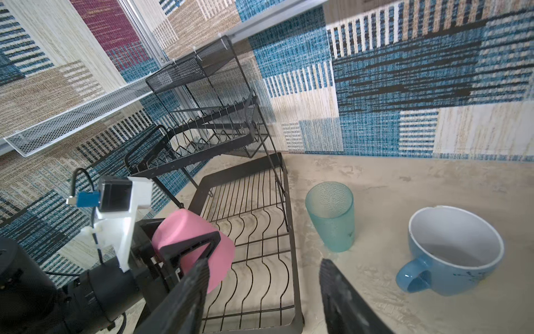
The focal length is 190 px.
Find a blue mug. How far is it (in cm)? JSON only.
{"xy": [457, 246], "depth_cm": 27.2}
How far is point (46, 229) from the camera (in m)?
0.558
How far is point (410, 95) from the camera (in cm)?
42.4
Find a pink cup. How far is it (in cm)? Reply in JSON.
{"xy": [184, 225], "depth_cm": 24.3}
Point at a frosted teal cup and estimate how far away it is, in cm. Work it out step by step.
Pixel: (340, 217)
Edge pixels: (310, 218), (354, 215)
Apparent size = sqrt((354 - 310)^2 + (218 - 215)^2) = 44 px
True size ≈ 6.9 cm
Distance from the camera = focal length * true size / apparent size = 190 * 6.9 / 44 = 29.8 cm
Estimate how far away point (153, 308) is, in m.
0.199
